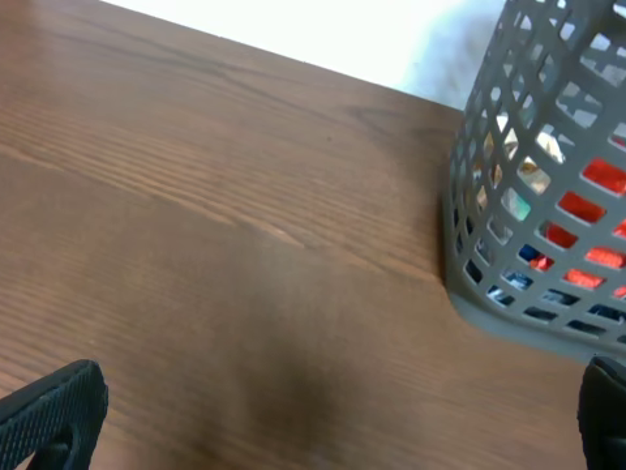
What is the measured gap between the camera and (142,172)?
38.3cm

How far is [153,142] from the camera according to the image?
41.6 centimetres

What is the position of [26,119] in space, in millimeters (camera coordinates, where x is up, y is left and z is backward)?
(111, 275, -399)

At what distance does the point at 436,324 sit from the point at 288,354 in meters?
0.12

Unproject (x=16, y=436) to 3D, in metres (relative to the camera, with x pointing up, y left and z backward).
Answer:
(-0.034, 0.049, -0.069)

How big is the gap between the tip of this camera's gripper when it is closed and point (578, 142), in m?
0.20

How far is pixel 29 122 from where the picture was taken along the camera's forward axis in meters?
0.40

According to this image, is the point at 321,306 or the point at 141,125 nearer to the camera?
the point at 321,306

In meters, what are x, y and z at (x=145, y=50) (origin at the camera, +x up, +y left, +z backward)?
(0.239, 0.217, -0.542)

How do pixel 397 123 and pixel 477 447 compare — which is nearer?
pixel 477 447

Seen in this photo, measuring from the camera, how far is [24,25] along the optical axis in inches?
20.48

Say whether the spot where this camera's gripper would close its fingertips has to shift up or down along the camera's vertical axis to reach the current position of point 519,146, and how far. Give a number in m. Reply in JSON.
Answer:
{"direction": "up", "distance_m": 0.086}

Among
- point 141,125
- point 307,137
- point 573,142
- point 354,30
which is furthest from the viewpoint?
point 354,30

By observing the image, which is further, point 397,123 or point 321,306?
point 397,123

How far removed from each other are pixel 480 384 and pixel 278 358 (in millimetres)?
149

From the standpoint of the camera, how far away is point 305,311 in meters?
0.32

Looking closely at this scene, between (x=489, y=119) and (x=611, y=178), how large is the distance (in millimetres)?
103

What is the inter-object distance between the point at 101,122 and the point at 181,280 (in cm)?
21.6

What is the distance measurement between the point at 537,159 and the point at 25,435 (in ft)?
0.83

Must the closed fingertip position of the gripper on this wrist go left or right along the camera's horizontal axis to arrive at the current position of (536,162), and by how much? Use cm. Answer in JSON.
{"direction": "right", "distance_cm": 12.8}

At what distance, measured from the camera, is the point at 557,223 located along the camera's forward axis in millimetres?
241

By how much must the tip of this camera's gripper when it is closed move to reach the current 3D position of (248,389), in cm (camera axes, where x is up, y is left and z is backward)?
(-6.4, 3.9, -17.3)

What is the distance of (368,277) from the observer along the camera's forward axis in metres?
0.35

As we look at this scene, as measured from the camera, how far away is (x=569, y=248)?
0.25 m

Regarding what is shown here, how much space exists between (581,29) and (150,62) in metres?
0.48

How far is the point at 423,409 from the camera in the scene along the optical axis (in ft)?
0.93

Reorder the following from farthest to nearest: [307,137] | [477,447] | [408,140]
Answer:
1. [408,140]
2. [307,137]
3. [477,447]
